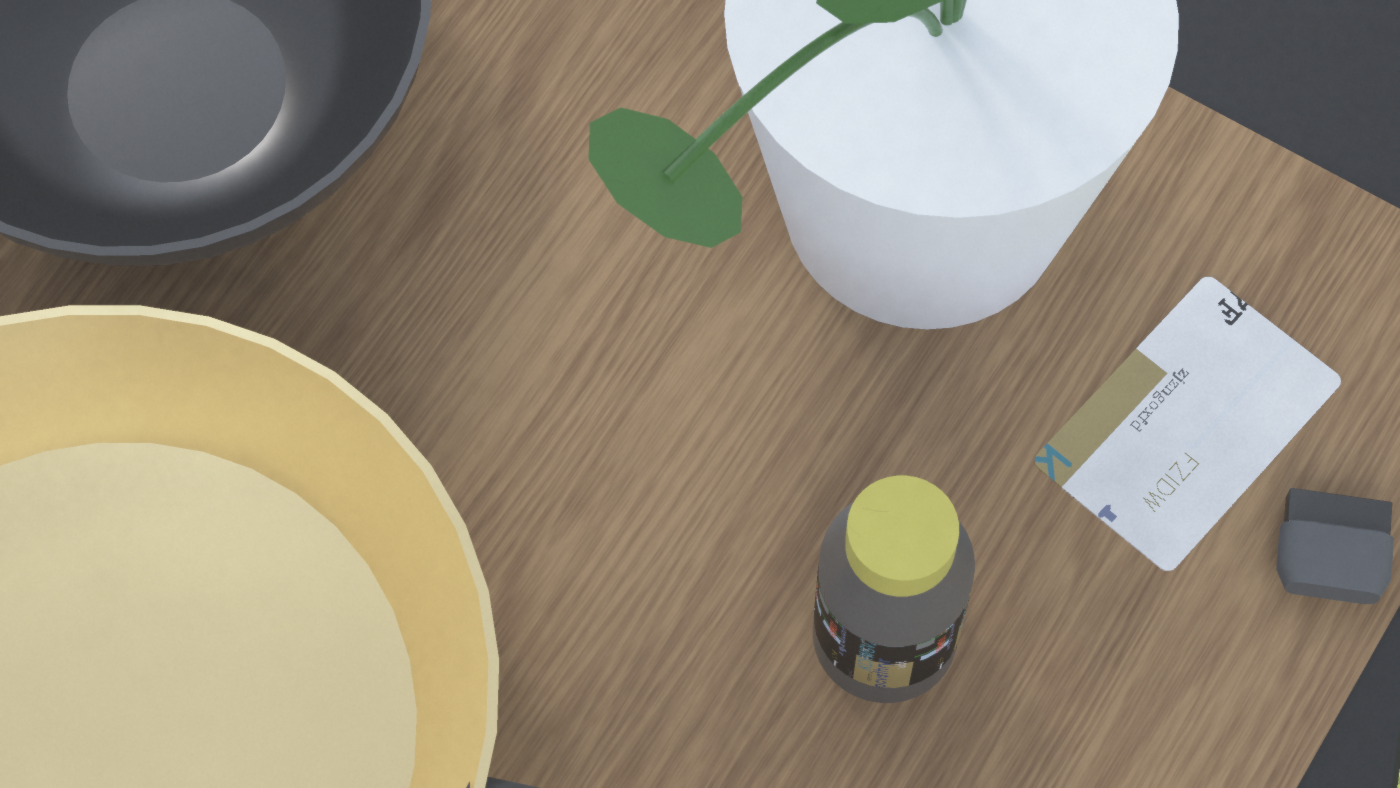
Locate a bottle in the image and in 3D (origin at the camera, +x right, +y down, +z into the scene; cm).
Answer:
[892,590], at (5.2, 5.3, 75.7)

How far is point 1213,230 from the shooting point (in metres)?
0.889

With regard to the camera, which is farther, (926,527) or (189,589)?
(189,589)

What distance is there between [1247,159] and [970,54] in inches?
6.04

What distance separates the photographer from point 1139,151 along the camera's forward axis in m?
0.900

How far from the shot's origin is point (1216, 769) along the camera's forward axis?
0.820 m

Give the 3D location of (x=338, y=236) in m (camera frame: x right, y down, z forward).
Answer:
(-0.114, -0.050, 0.890)

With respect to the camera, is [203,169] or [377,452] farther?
[203,169]

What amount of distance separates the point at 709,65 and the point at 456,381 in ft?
0.446

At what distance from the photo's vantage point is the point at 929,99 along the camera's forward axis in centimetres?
77.8

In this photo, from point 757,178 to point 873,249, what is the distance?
0.100m

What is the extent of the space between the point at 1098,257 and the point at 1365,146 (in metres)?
0.097

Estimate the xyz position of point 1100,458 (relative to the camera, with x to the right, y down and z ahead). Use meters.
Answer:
(0.122, 0.020, 0.858)

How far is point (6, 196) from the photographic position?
2.858ft

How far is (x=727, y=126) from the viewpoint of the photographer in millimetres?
697

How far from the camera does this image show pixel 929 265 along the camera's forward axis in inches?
31.86

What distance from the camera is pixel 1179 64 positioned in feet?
3.003

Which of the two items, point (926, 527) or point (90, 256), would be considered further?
point (90, 256)
